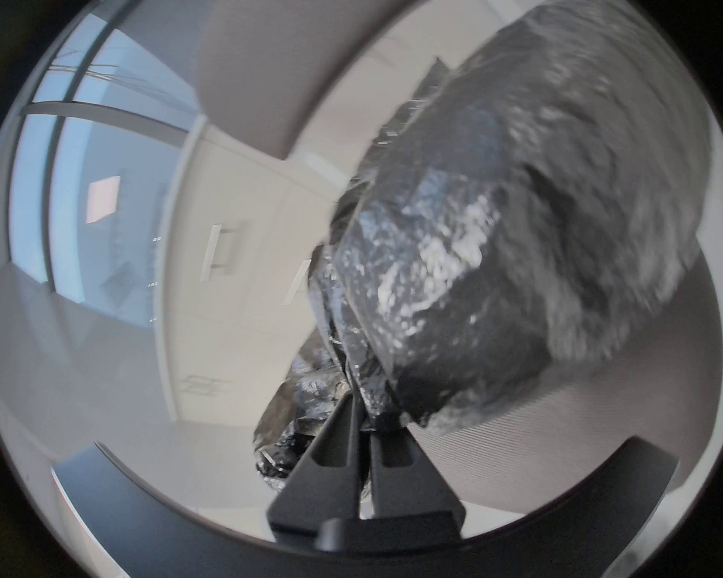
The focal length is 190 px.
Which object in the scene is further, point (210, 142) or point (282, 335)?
point (282, 335)

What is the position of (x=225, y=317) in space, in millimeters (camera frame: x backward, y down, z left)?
(-481, 81, 384)

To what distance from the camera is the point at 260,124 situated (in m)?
0.184

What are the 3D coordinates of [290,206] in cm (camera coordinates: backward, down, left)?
(-39.3, -17.9, 15.5)

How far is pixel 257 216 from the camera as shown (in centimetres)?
37.7

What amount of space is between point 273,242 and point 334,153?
24.2 centimetres

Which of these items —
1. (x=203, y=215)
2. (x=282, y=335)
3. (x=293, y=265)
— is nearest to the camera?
(x=203, y=215)

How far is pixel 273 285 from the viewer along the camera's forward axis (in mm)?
486

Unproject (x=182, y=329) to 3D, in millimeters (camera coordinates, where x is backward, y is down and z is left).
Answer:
(-444, 119, 527)

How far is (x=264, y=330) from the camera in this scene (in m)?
0.556

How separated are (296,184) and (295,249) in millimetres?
152

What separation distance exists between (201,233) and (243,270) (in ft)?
0.434

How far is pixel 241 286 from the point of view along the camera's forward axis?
0.452 m

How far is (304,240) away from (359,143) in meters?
0.257

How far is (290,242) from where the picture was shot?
44.0 cm

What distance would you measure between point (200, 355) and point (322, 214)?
0.603m

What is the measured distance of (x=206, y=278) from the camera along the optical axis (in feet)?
1.319

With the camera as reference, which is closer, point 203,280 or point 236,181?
point 236,181

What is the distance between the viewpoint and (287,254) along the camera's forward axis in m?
0.454

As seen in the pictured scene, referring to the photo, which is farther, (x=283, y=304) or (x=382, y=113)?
(x=283, y=304)

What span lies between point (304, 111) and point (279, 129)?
3.9 cm

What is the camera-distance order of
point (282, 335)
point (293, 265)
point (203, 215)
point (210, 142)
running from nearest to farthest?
1. point (210, 142)
2. point (203, 215)
3. point (293, 265)
4. point (282, 335)

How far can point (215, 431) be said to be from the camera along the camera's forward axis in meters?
0.716
